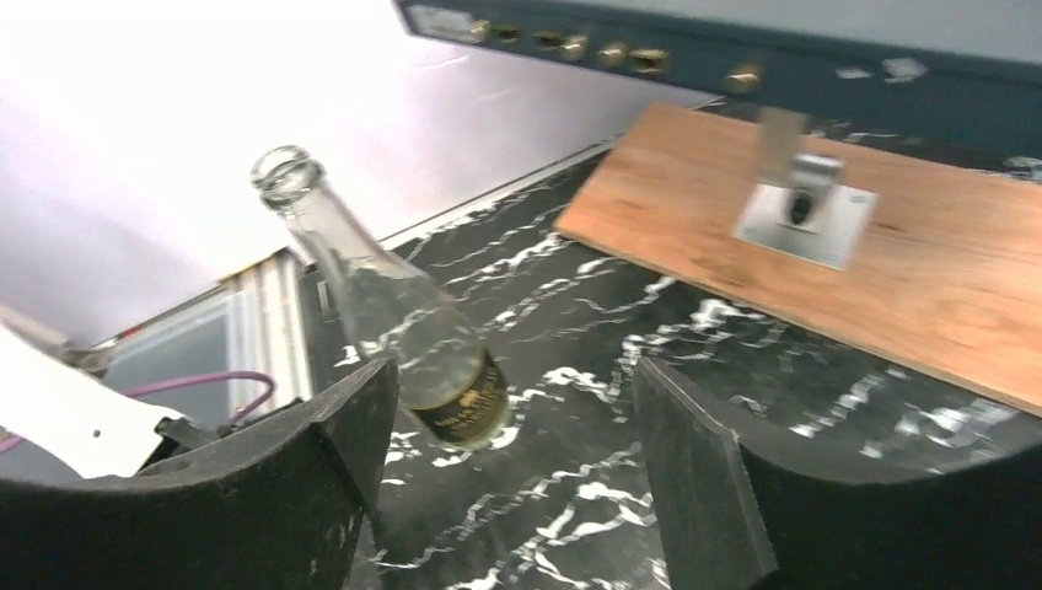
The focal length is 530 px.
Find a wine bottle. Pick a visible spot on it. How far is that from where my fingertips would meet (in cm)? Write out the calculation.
Where the fingertips would meet: pixel (515, 369), depth ≈ 14.9 cm
Wine bottle: pixel (403, 320), depth ≈ 33.8 cm
Ahead = object depth - fingertip depth = 33.8 - 14.9 = 18.9 cm
Right of the fingertips ≈ -7.3 cm
Down from the fingertips ≈ -0.7 cm
Total distance = √(ahead² + right² + down²) = √(18.9² + (-7.3)² + (-0.7)²) = 20.3 cm
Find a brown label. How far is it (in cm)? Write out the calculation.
Location: (461, 420)
Edge pixels: (435, 434), (504, 378)
Apparent size = √((504 - 435)² + (434 - 378)²) = 89 px
Physical size ≈ 7.1 cm
Depth = focal length · physical size / apparent size = 530 · 7.1 / 89 = 42.3 cm
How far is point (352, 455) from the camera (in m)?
0.12
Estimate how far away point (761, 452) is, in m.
0.08
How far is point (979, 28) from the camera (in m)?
0.19
